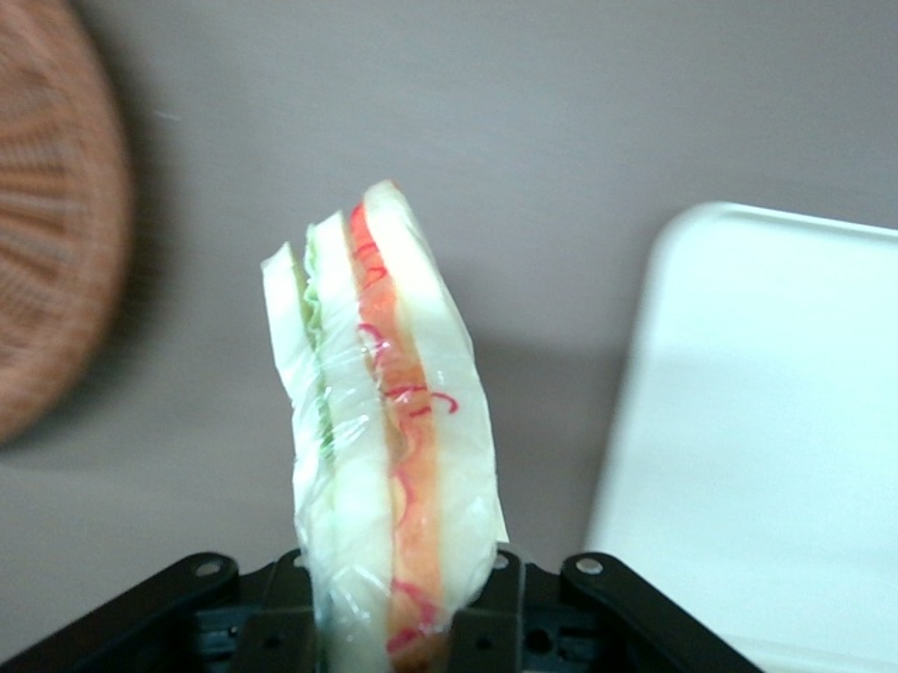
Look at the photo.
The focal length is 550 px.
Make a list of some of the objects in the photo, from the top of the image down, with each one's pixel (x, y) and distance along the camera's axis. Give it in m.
- brown wicker basket: [65, 225], 0.283 m
- white plastic tray: [751, 471], 0.305 m

